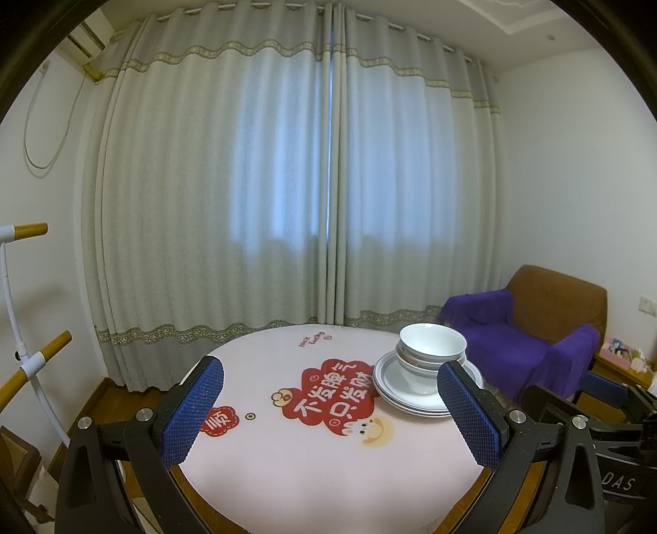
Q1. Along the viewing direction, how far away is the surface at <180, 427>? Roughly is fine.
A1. approx. 3 inches

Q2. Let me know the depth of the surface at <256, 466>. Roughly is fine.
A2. approx. 9 inches

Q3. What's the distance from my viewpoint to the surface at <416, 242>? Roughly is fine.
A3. approx. 55 inches

